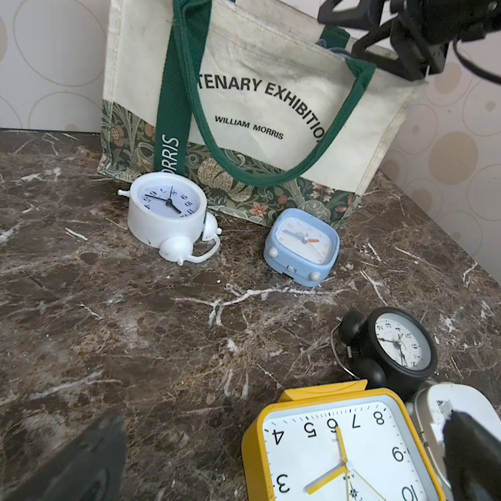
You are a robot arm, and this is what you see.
Along the approach axis only, how far from the fingertips to the green handle in millimeters? roughly 286 millimetres
Give me the depth of the light blue alarm clock at pixel (x=303, y=241). (in millimeters) roughly 426 millimetres
Operator question: how far should I jog the arm left/right and up/down to center on the green handle in millimeters? 83 millimetres left / 141 millimetres up
What's the sideways correction so the jaws line up with the white round alarm clock at pixel (x=171, y=219) in millimeters? 124 millimetres left
